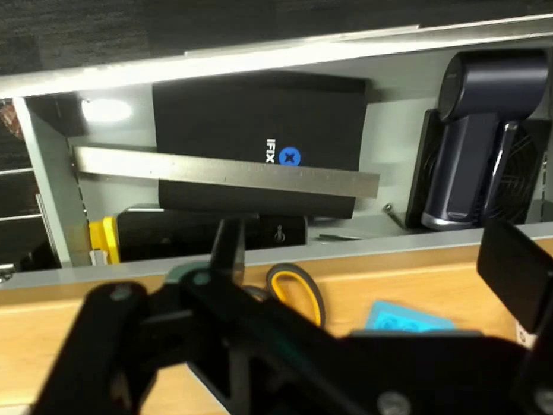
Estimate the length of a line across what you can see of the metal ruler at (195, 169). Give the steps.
Real span: about 30.3 cm
Opposite edges: (75, 158), (377, 186)
Span in the image = sqrt((377 - 75)^2 + (186 - 158)^2) = 303 px
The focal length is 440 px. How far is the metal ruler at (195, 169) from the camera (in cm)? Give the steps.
Distance from the camera = focal length * real span / span in the image = 440 * 30.3 / 303 = 44.0 cm
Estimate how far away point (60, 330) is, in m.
0.347
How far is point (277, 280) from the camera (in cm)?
32.2
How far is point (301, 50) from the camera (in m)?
0.359
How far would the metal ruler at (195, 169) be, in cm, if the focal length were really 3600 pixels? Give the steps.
Distance from the camera = focal length * real span / span in the image = 3600 * 30.3 / 303 = 360.0 cm
